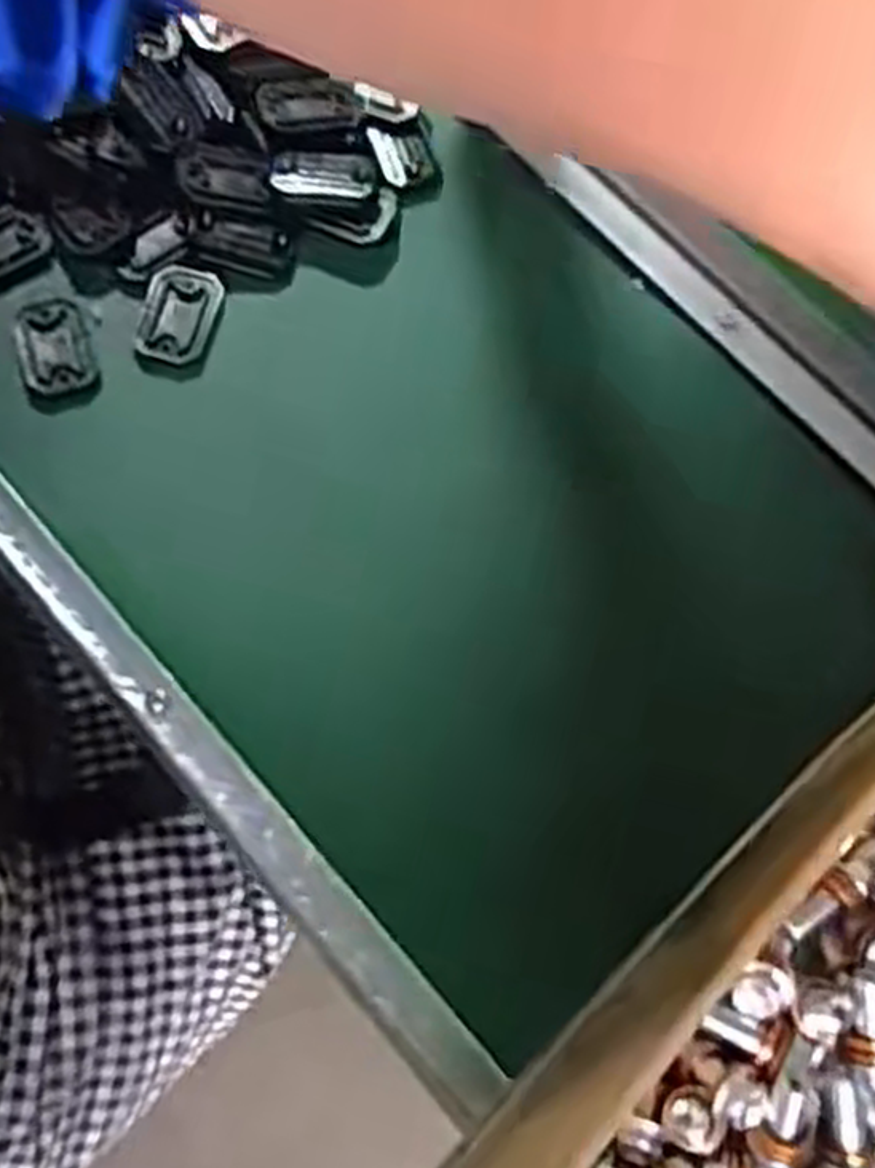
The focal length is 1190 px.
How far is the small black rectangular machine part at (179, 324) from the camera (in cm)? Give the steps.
Edges: (196, 268), (167, 369)
True size ≈ 4.1 cm
Size in the image = √((196 - 167)² + (369 - 268)²) = 105 px
Distance = focal length × true size / size in the image = 1190 × 4.1 / 105 = 46.5 cm
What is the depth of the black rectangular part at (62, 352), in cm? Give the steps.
Edges: (45, 298), (66, 402)
True size ≈ 4.1 cm
Size in the image = √((66 - 45)² + (402 - 298)²) = 106 px
Distance = focal length × true size / size in the image = 1190 × 4.1 / 106 = 46.0 cm
